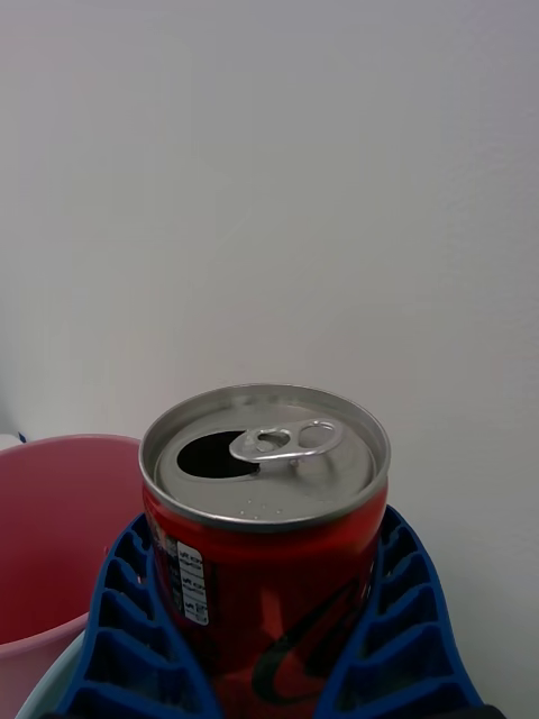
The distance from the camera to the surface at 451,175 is 207 millimeters.
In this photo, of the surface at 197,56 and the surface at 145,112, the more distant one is the surface at 145,112.
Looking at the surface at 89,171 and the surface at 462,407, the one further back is the surface at 89,171.
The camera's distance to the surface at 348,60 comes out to 221 millimeters.
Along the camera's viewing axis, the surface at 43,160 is 434 millimeters out.
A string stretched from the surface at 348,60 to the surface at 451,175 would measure 81 millimeters.
